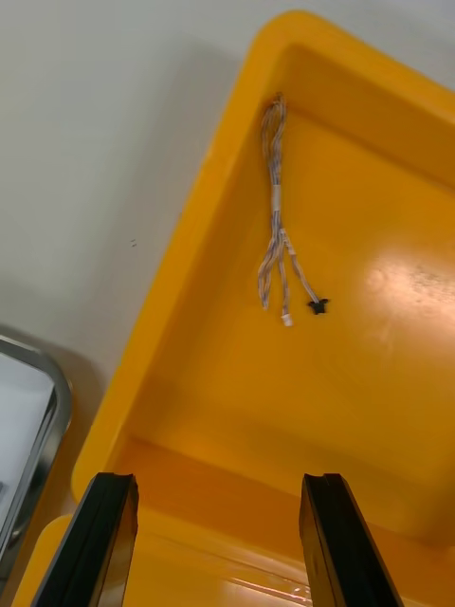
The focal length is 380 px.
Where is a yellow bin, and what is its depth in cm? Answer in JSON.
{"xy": [218, 422], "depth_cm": 29.1}
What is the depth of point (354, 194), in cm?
27.0
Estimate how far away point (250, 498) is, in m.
0.282
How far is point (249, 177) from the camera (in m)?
0.263
